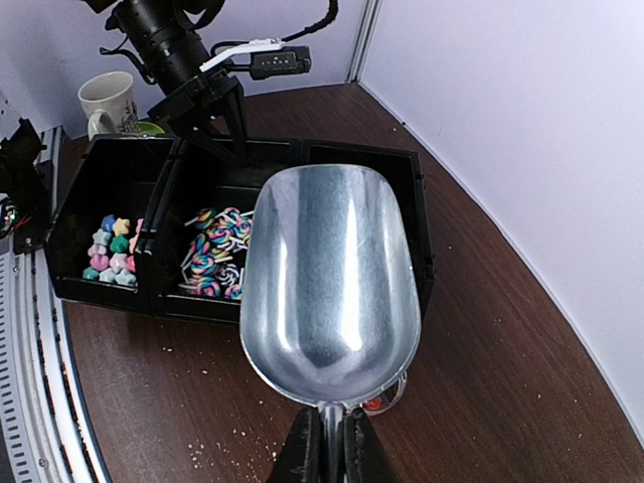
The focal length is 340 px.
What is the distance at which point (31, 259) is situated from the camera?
14.73 inches

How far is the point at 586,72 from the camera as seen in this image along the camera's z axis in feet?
1.225

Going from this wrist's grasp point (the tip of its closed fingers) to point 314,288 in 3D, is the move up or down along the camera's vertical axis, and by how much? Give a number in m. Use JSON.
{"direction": "up", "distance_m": 0.037}

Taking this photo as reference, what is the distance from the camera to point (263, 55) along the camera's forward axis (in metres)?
0.264

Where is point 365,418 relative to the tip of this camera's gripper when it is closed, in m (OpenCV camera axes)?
(0.009, -0.007, -0.009)

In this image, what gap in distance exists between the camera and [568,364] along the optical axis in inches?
17.39

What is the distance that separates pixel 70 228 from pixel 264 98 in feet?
1.702

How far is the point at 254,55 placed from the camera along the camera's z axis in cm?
26.3

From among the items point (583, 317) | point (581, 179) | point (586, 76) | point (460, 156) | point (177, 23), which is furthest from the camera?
point (460, 156)

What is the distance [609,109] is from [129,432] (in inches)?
29.94

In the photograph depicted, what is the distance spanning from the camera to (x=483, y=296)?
1.614 feet

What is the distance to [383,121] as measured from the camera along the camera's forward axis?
723mm

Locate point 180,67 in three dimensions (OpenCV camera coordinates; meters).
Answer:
(-0.130, -0.151, 0.256)

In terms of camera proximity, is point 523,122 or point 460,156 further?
point 460,156

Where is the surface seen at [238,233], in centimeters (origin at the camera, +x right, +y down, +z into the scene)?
(-9.1, -0.6, 34.3)

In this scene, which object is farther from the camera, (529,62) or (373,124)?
(373,124)

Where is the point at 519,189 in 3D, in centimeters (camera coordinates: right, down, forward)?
(35.1, -9.1, 55.2)

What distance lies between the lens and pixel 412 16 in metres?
0.624

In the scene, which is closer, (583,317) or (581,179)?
(581,179)

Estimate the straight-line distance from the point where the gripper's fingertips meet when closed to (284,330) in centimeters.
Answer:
3.5

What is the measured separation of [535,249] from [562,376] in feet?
0.778

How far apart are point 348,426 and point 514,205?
0.612 m

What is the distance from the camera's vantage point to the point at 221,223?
348mm

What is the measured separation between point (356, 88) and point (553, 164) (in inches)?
19.90

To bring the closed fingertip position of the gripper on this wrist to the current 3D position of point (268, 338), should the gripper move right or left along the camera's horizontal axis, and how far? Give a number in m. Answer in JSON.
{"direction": "left", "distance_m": 0.021}

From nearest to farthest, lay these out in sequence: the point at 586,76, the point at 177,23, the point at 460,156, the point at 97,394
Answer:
1. the point at 177,23
2. the point at 97,394
3. the point at 586,76
4. the point at 460,156
